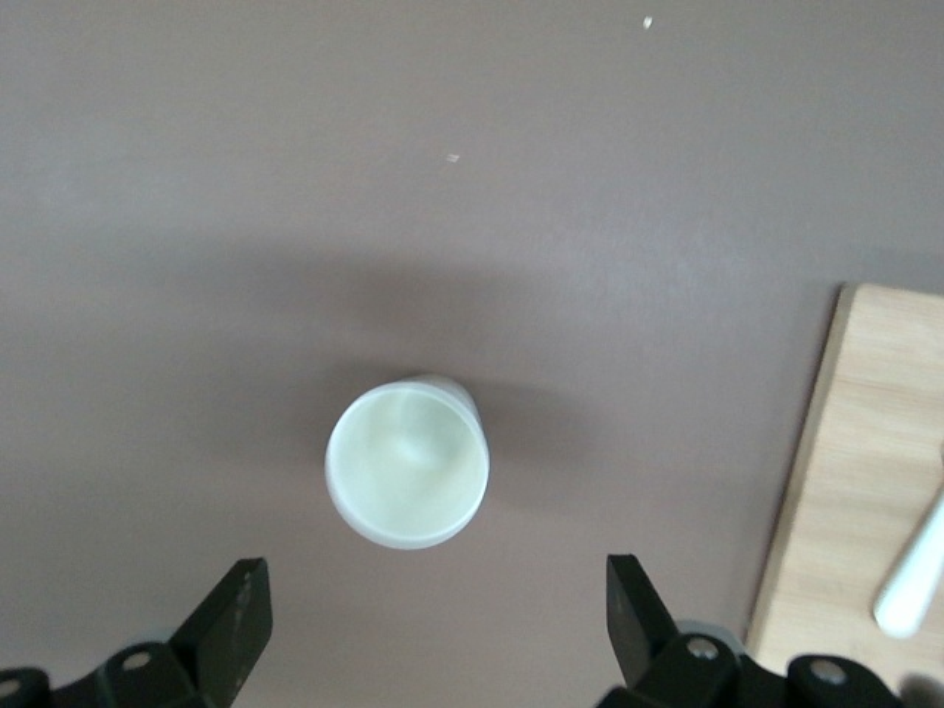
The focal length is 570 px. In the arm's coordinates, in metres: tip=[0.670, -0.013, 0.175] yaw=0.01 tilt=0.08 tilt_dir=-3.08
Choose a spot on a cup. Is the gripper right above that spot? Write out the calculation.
Cup: pixel (407, 449)
Going straight down, the gripper lands at: (477, 421)
Offset right in the image ≈ -0.041 m
Offset up in the image ≈ -0.017 m
Image right, in the arm's axes = (cos(yaw), sin(yaw)) = (cos(0.01), sin(0.01)) = (1.000, 0.010)
Image up, in the arm's axes = (-sin(yaw), cos(yaw)) = (-0.010, 1.000)
Move = offset right · image right + offset up · image up = -0.041 · (1.000, 0.010) + (-0.017) · (-0.010, 1.000) = (-0.041, -0.017) m
New position = tip + move = (0.670, -0.013) + (-0.041, -0.017) = (0.629, -0.030) m
Length of the move = √((-0.041)² + (-0.017)²) = 0.044 m
Lined up (within 0.02 m)? 0.044 ≥ 0.02, so no
